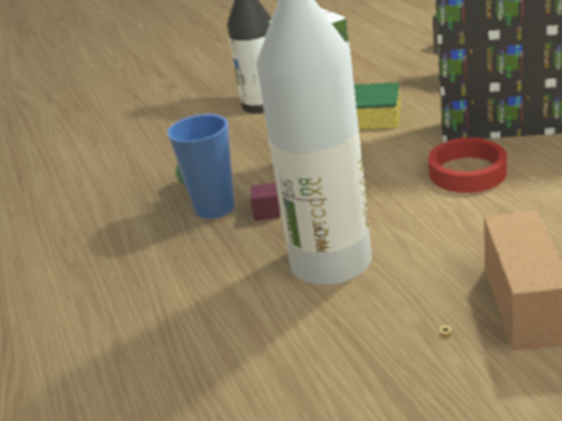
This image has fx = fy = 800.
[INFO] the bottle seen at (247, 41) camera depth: 113.7 cm
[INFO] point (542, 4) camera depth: 92.7 cm
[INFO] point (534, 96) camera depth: 99.1 cm
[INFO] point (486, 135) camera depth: 102.9 cm
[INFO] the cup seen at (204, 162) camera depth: 91.3 cm
